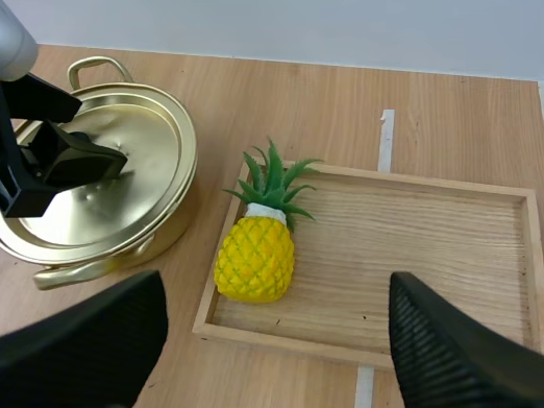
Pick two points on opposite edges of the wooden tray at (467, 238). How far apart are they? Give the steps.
True size ~ 15.6 cm
Opposite edges: (370, 364), (392, 175)
Apparent size = sqrt((392 - 370)**2 + (364 - 175)**2) = 190 px
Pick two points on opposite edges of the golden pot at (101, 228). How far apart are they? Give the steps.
True size ~ 18.2 cm
Opposite edges: (43, 289), (161, 90)
Apparent size = sqrt((161 - 43)**2 + (289 - 90)**2) = 231 px
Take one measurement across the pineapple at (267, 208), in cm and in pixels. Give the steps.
True size ~ 11.9 cm
Opposite edges: (256, 301), (275, 146)
Apparent size = sqrt((275 - 256)**2 + (301 - 146)**2) = 156 px
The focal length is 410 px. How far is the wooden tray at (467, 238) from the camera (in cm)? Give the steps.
Distance = focal length * true size / apparent size = 410 * 15.6 / 190 = 33.7 cm
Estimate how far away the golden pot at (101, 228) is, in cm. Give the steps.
Distance = focal length * true size / apparent size = 410 * 18.2 / 231 = 32.3 cm
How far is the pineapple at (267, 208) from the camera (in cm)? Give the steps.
Distance = focal length * true size / apparent size = 410 * 11.9 / 156 = 31.3 cm
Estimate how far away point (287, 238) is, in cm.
30.6
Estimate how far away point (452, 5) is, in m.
0.376
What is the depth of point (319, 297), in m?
0.325
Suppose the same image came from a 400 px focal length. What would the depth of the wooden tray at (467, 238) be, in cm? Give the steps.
Distance = focal length * true size / apparent size = 400 * 15.6 / 190 = 32.8 cm
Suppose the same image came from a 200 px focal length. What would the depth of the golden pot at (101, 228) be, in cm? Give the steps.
Distance = focal length * true size / apparent size = 200 * 18.2 / 231 = 15.8 cm
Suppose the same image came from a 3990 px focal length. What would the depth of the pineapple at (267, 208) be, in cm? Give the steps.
Distance = focal length * true size / apparent size = 3990 * 11.9 / 156 = 304.4 cm
